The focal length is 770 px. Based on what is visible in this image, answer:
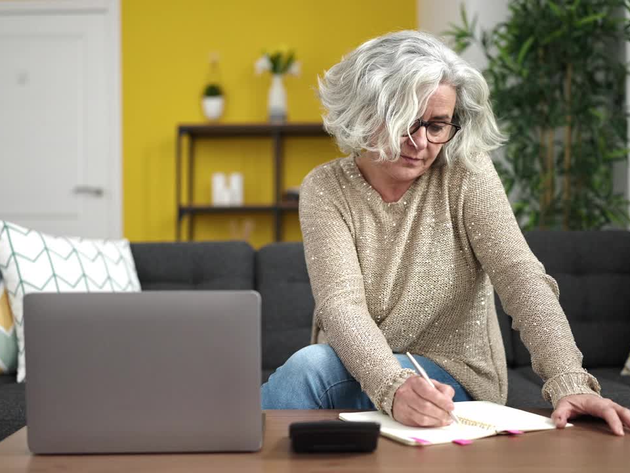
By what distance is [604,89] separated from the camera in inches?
130

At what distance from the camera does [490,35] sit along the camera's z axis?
11.4ft

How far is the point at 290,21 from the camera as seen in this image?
195 inches

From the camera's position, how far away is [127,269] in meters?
2.33

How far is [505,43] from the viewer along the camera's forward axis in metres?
3.48

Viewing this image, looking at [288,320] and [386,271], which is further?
[288,320]

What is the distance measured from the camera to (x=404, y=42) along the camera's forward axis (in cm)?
145

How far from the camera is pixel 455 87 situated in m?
1.46

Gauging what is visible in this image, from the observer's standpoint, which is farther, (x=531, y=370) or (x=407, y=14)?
(x=407, y=14)

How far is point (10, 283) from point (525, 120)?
2.19 meters

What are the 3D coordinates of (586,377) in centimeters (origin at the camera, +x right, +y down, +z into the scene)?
(42, 22, 119)

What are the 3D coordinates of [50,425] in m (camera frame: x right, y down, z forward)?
(-0.32, 0.23, 0.93)

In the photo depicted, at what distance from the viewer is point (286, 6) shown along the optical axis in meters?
4.95

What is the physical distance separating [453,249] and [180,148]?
3.46 meters

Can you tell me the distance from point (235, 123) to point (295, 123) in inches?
14.0

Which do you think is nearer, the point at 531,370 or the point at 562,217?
the point at 531,370

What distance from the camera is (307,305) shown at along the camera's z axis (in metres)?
2.34

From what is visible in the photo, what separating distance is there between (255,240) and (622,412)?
397cm

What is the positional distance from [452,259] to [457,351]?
183 millimetres

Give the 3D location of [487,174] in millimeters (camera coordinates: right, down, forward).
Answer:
(343, -124, 1538)

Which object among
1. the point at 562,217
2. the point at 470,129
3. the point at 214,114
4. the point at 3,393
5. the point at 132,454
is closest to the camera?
the point at 132,454

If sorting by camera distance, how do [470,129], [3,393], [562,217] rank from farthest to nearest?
[562,217] → [3,393] → [470,129]

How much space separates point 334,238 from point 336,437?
1.97 feet
